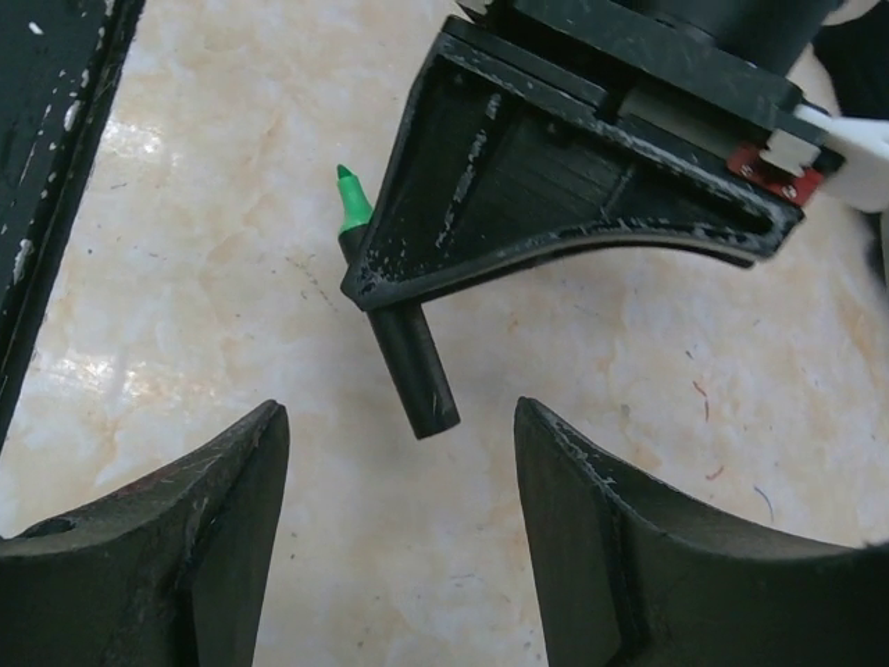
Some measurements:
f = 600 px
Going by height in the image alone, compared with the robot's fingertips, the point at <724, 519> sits lower.
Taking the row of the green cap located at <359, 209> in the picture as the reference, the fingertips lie below it.
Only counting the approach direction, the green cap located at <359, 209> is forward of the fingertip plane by 8 cm.
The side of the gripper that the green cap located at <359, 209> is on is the left.
